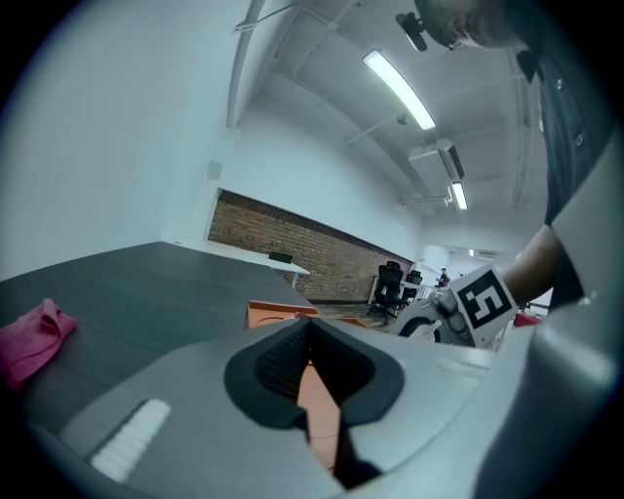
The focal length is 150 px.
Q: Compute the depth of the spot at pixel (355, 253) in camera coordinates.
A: Approximately 2.725m.
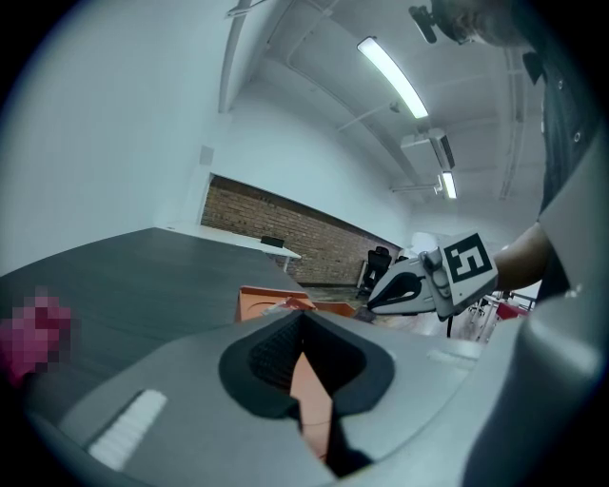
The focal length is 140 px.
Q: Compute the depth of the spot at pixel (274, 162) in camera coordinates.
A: Approximately 1.732m.
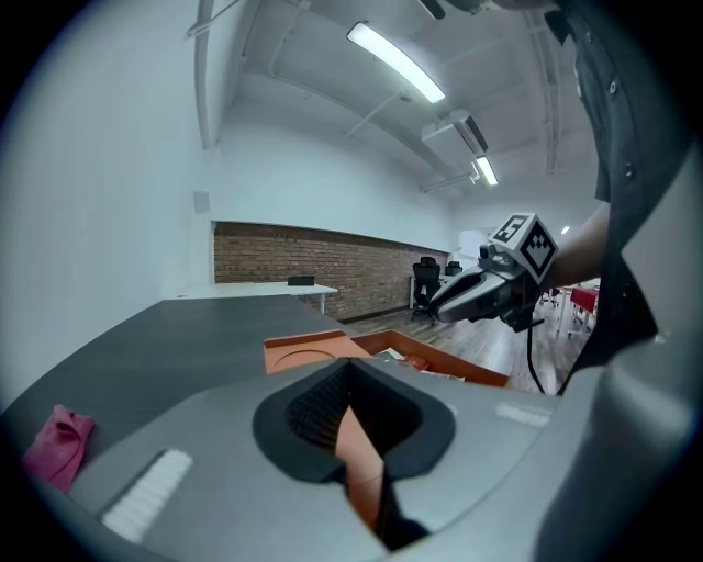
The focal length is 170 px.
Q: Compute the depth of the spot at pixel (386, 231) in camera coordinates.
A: Approximately 2.590m.
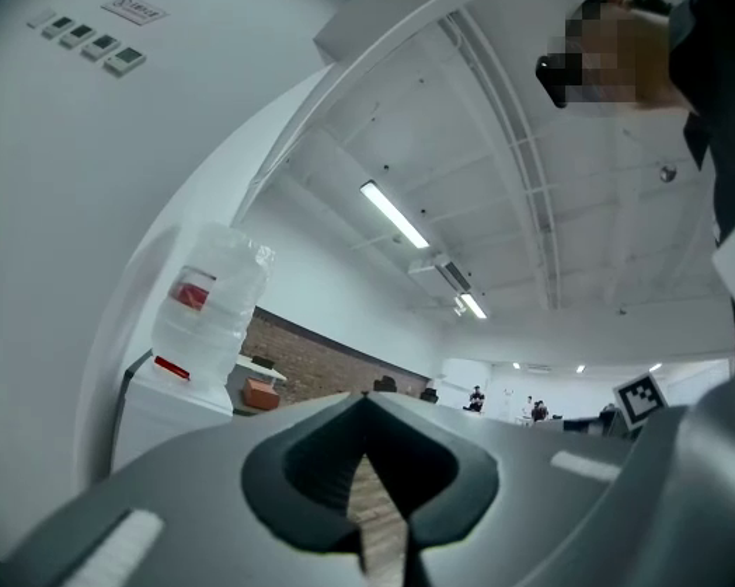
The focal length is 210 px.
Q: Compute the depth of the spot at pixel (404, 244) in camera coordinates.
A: Approximately 3.288m.
